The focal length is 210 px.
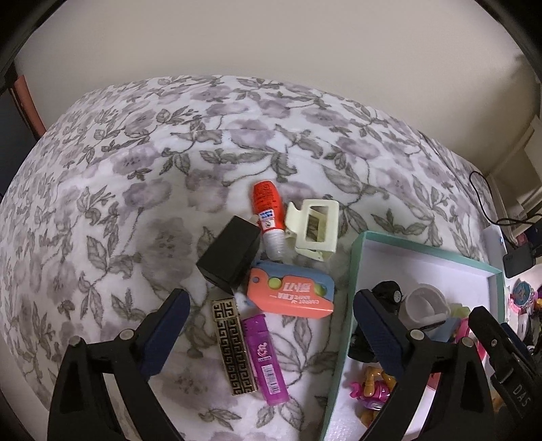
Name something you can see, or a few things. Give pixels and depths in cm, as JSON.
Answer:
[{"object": "black block", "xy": [230, 260], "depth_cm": 14.5}, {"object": "flowered bedspread", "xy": [136, 190], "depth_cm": 21.0}, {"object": "black toy car", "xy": [386, 292], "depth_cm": 14.8}, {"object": "purple tube", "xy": [266, 356], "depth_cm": 14.2}, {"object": "gold-patterned bar", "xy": [234, 346], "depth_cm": 14.0}, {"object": "orange-capped glue bottle", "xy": [268, 214], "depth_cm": 18.5}]

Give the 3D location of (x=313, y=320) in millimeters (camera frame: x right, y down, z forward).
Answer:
(37, 75, 166)

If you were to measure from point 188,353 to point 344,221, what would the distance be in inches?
7.74

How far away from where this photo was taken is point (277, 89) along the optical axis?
32.2cm

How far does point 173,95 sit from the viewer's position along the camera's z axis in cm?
30.7

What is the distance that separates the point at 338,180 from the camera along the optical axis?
21.9cm

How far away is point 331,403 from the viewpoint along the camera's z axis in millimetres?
116

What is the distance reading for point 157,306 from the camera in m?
0.160

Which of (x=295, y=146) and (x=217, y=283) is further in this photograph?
(x=295, y=146)

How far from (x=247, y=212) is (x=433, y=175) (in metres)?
0.311

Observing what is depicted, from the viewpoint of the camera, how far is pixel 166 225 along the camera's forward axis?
0.194m

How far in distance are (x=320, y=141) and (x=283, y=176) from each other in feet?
0.265

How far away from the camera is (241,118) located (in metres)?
0.272

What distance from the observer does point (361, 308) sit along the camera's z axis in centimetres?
9.9

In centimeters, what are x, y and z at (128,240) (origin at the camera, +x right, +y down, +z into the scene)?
(-15.0, 0.8, 18.3)

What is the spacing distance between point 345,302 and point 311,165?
0.153 m

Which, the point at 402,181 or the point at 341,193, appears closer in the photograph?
the point at 341,193

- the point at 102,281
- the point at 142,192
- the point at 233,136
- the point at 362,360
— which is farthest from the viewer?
the point at 233,136
